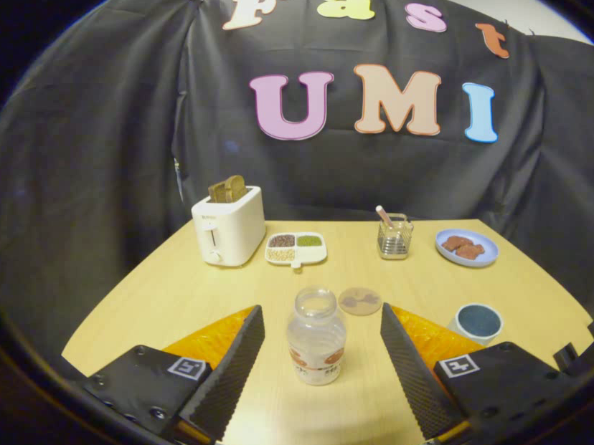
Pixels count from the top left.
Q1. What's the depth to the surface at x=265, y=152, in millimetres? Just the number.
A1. 846

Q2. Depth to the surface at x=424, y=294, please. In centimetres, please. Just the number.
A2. 40.6

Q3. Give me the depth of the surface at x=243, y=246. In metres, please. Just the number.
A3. 0.531

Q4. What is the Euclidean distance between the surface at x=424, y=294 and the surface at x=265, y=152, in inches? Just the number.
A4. 29.3

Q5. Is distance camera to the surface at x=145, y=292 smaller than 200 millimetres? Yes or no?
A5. no

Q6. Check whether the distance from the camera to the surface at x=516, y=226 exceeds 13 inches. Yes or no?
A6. yes

